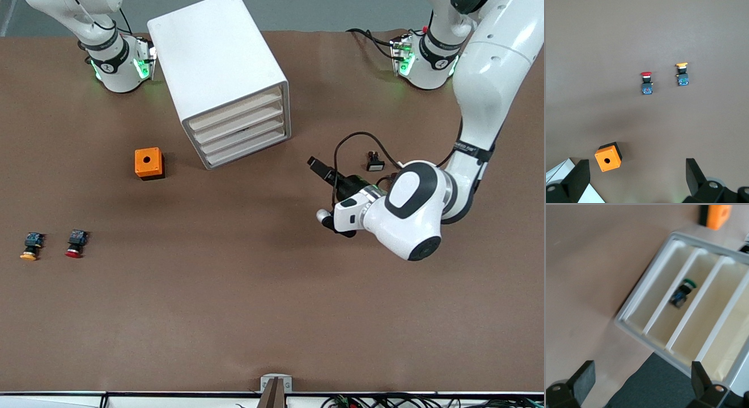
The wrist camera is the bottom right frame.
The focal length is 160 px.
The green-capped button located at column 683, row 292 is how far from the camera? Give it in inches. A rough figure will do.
Approx. 17 in.

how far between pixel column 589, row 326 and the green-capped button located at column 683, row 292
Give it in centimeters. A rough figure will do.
Approx. 24 cm.

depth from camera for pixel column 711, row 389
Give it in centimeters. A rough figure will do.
Approx. 10 cm.

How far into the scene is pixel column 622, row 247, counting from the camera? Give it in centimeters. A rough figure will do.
Approx. 33 cm.

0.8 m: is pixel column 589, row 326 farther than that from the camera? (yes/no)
No.

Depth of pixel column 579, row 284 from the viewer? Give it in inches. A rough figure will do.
Approx. 12 in.

